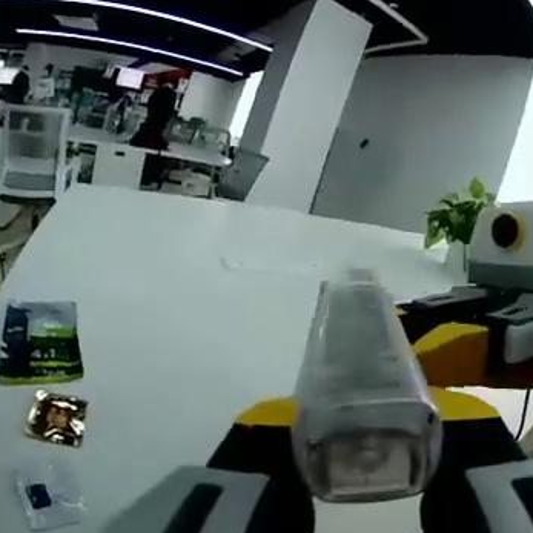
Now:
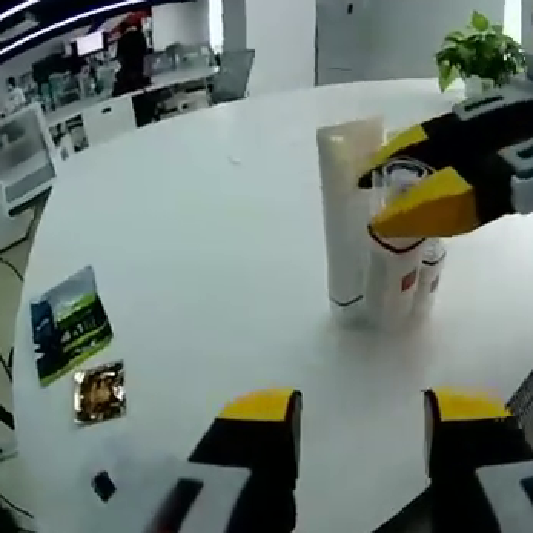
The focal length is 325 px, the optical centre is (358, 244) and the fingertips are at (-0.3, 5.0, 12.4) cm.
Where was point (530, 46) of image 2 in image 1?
[486, 248]
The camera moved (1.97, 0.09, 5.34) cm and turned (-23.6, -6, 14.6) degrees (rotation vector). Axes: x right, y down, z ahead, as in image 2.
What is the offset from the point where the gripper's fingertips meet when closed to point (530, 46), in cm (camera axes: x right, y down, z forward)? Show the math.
Same point in image 1: (486, 248)
Lens distortion: too large to triangulate
Estimated depth ~ 13.9 cm
Right of the camera ~ 9.7 cm
Down from the camera ~ -11.2 cm
From the fingertips = (right, down, depth) - fingertips = (9.7, -11.2, 13.9) - (-0.3, 5.0, 12.4) = (10.0, -16.2, 1.5) cm
Between the fingers? no
